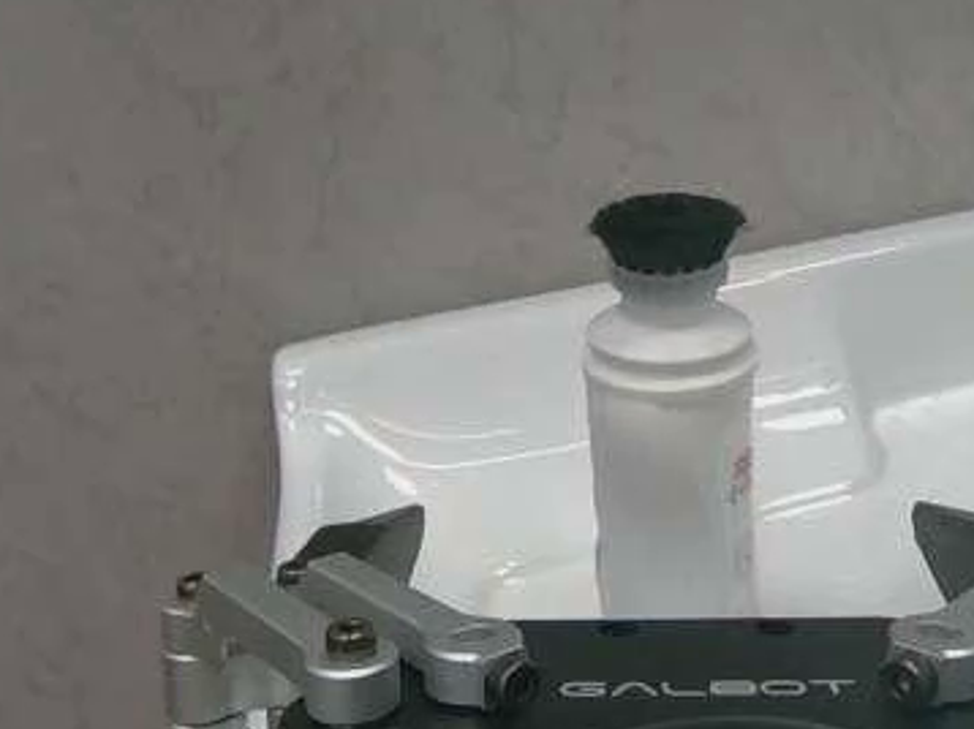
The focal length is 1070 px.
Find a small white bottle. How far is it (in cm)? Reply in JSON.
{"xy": [667, 428], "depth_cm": 23.0}
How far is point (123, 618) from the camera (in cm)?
43.0
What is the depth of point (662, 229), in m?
0.23
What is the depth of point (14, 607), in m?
0.42
